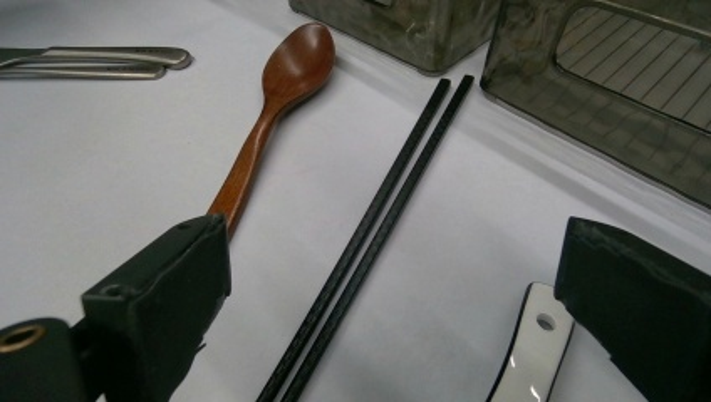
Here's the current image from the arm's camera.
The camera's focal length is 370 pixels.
Given pixel column 210, row 295 and pixel column 624, row 123, return the one farther from the camera.
Answer: pixel column 624, row 123
I want the one farther from the camera, pixel column 381, row 133 or pixel column 197, row 270.
Answer: pixel column 381, row 133
How much distance lies between pixel column 381, row 133 and pixel column 383, row 49, point to point? Report lengths in millimeters. Digits only.
Answer: 74
Could you estimate how far pixel column 190, row 360 is from the camera? Report lengths in millimeters. Digits only.
Answer: 69
Tell me: pixel column 391, row 381 or pixel column 383, row 49, which is nearer the camera?
Answer: pixel column 391, row 381
